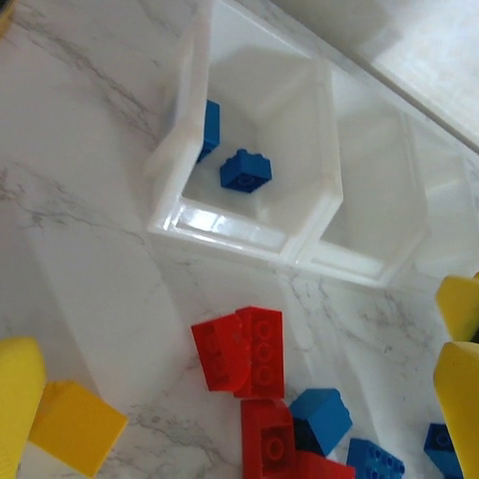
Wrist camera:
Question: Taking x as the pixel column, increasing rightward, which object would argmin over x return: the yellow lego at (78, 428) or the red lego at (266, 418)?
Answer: the yellow lego

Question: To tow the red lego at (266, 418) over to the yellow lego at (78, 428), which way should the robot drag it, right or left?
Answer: left

